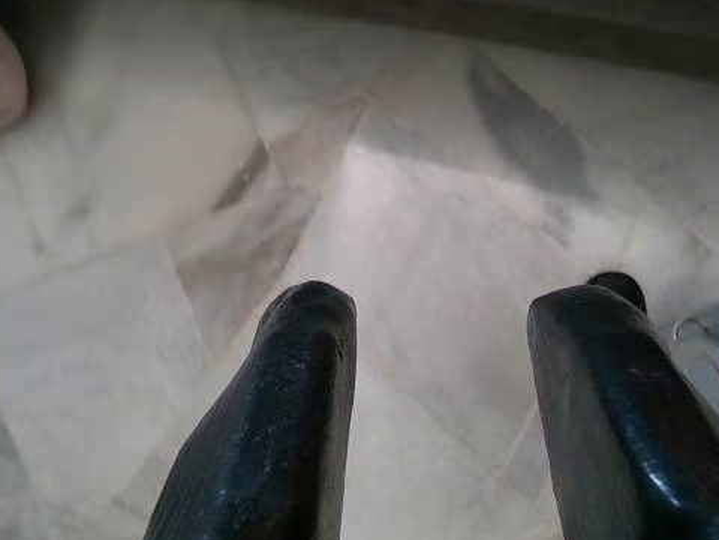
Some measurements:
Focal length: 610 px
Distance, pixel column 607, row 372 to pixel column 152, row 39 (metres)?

0.871 metres

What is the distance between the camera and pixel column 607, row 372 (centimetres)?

6.7 centimetres

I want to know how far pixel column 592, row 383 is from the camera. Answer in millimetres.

68 millimetres

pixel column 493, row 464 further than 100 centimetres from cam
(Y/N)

N

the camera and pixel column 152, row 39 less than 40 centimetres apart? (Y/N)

N

